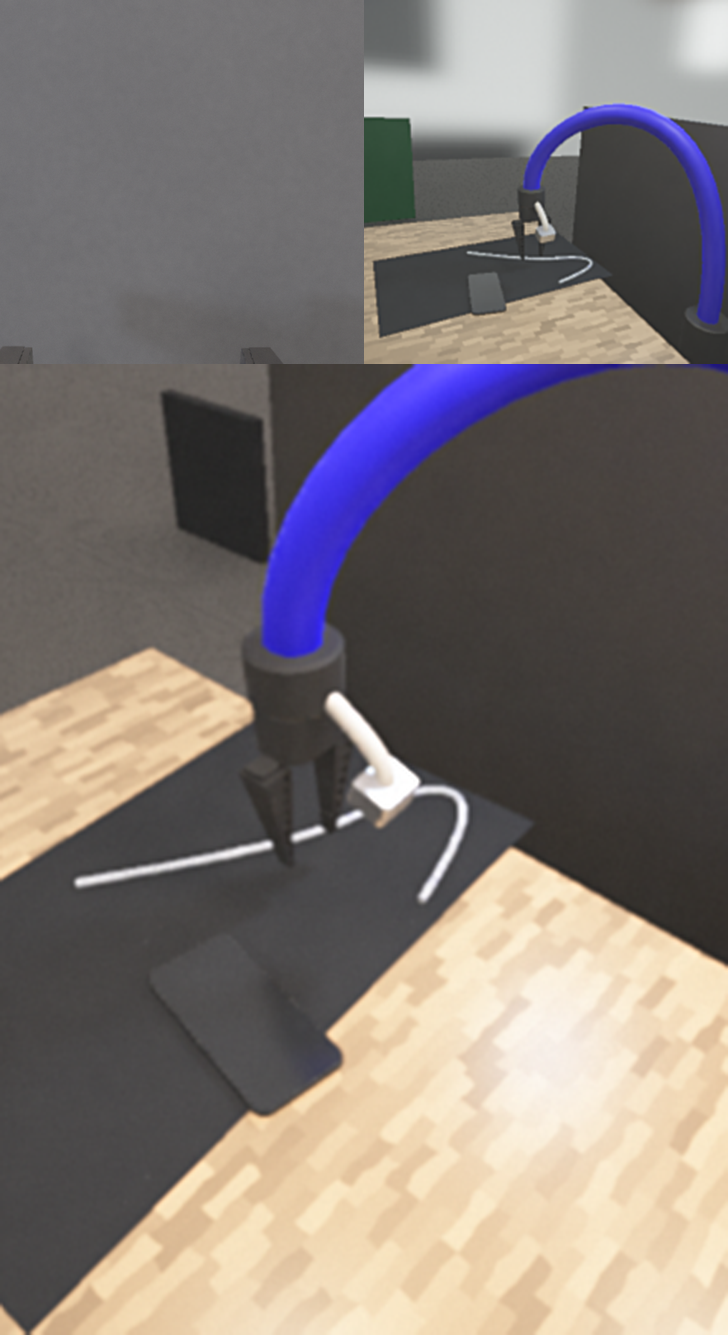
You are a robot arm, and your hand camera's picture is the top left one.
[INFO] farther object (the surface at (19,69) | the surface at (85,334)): The surface at (85,334).
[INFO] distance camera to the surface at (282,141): 12.6 cm.
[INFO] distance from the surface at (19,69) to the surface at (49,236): 4.5 cm.
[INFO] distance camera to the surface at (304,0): 11.6 cm.
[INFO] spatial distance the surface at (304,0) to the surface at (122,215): 6.9 cm.
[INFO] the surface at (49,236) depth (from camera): 13.3 cm.
